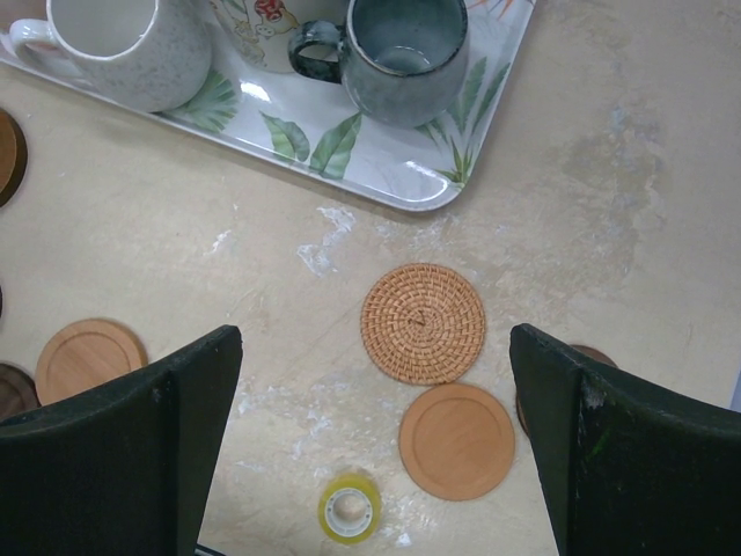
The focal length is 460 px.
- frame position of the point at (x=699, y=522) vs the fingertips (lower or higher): lower
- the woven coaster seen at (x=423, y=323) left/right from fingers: 4cm to the right
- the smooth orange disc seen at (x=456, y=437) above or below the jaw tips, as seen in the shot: below
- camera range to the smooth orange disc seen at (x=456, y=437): 36cm
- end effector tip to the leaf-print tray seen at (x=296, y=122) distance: 29cm
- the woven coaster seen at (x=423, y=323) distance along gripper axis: 12cm
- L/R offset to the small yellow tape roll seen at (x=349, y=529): 2cm to the left
